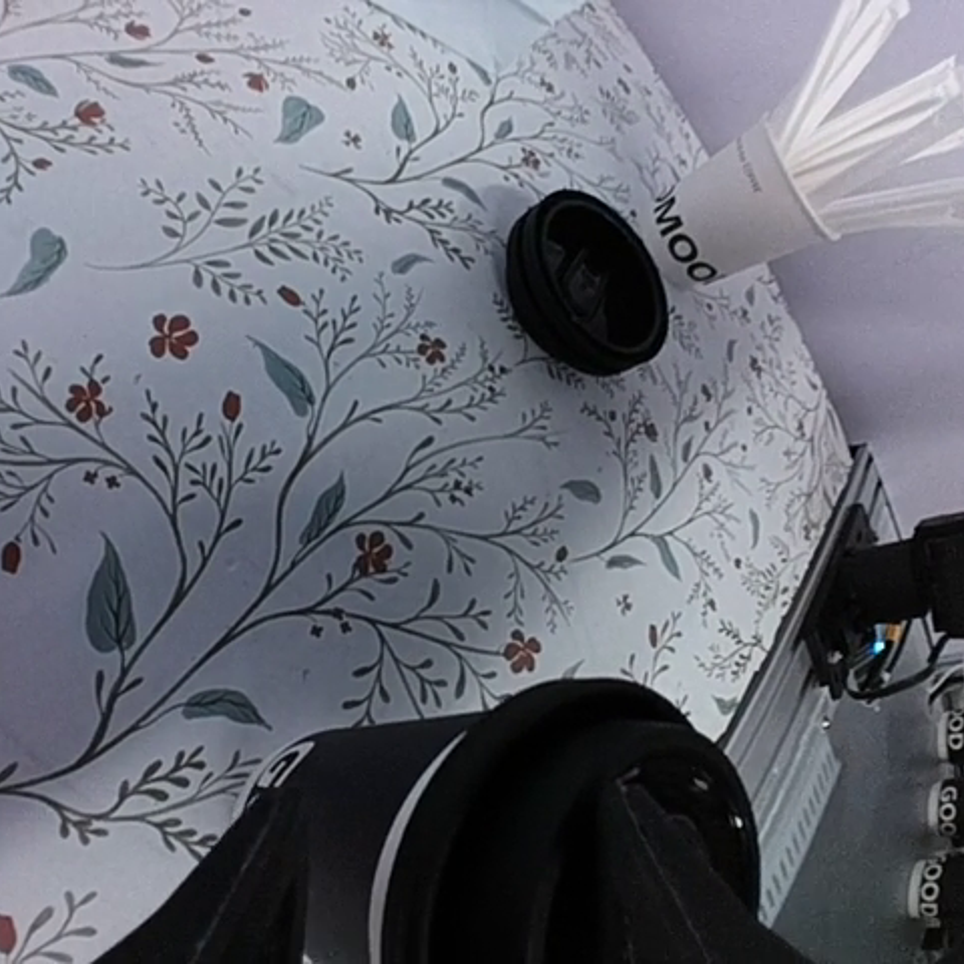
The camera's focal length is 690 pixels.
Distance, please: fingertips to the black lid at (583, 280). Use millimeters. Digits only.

277

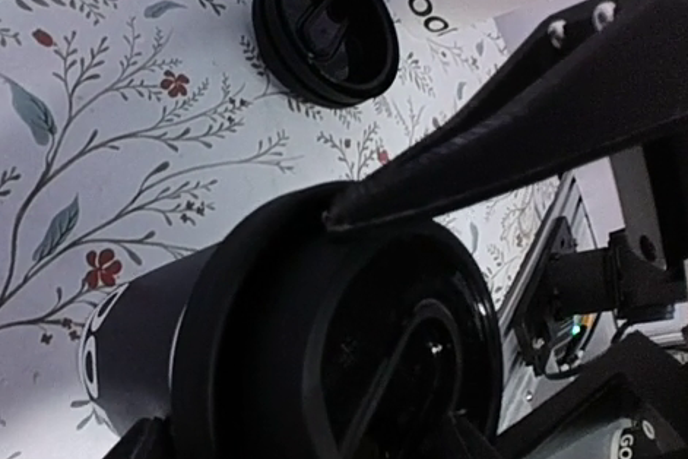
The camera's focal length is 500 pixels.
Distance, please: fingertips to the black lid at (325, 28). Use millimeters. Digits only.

227

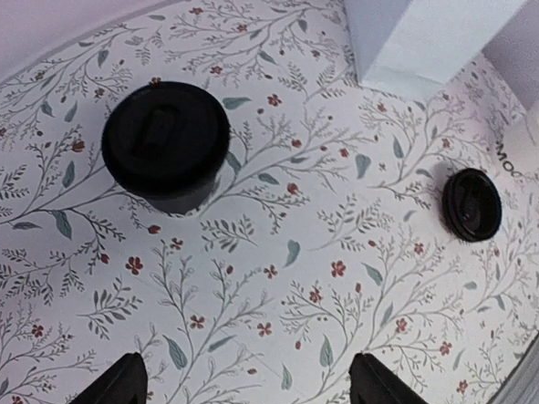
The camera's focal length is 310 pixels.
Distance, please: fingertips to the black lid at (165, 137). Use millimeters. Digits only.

149

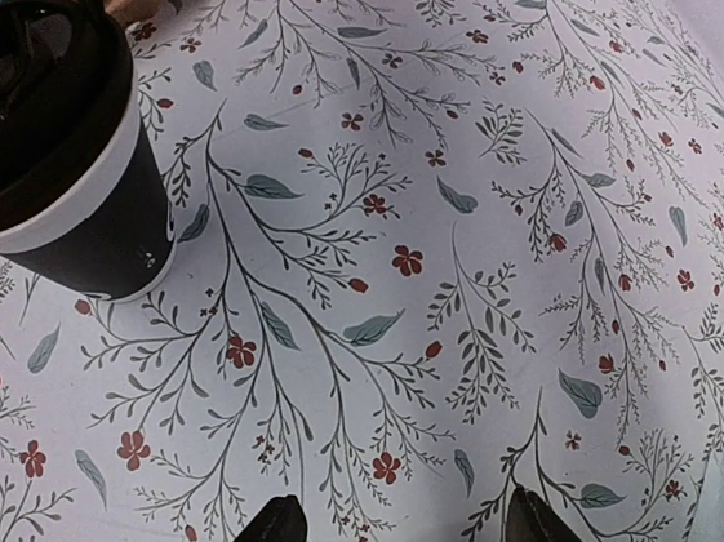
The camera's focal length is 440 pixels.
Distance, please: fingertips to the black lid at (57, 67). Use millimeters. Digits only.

147

